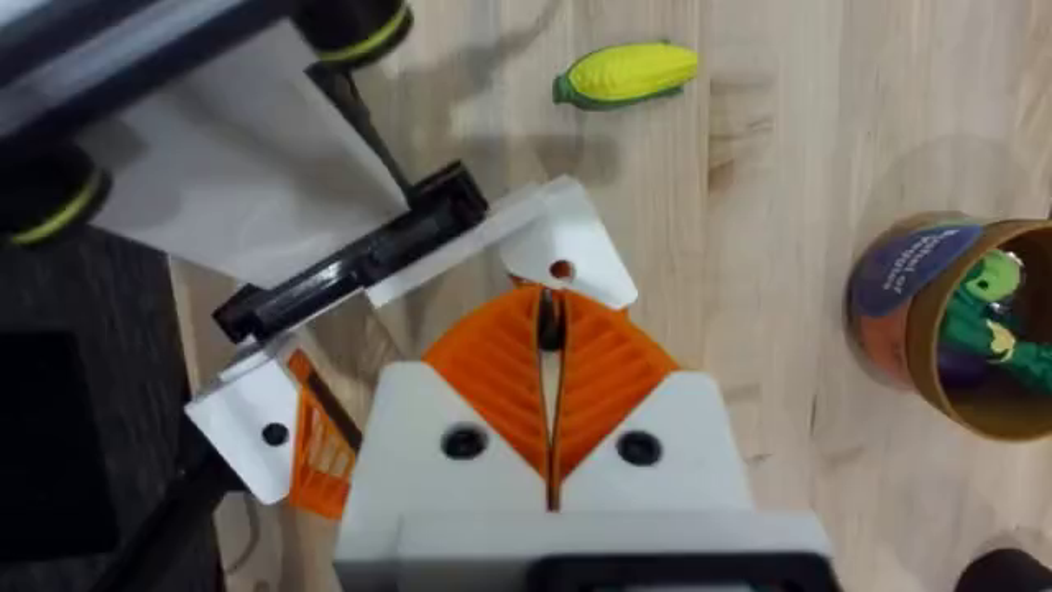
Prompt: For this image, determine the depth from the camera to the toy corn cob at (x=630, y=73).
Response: The camera is 36.4 cm from the toy corn cob at (x=630, y=73).

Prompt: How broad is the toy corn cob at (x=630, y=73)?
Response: It measures about 3.5 cm.

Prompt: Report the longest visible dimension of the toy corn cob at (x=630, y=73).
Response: Probably 9.2 cm.

